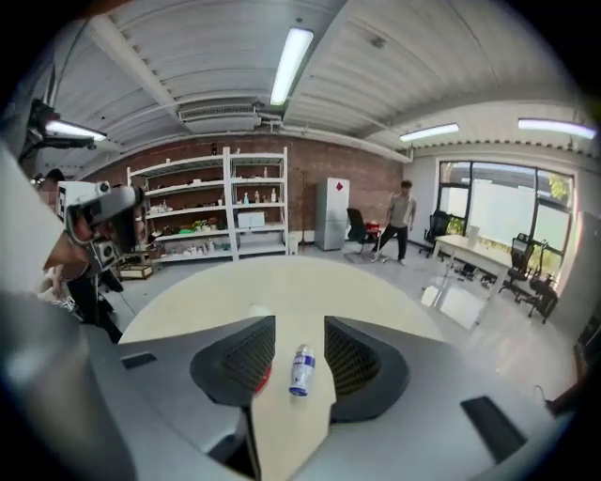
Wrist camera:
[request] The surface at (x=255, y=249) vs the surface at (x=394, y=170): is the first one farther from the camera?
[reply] Nope.
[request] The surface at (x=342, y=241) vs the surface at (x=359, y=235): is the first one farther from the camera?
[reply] Yep.
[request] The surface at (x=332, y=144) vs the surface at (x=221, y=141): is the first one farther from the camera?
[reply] Yep.
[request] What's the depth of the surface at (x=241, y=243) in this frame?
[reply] ~3.36 m.
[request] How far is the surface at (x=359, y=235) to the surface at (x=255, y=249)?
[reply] ~2.15 m.
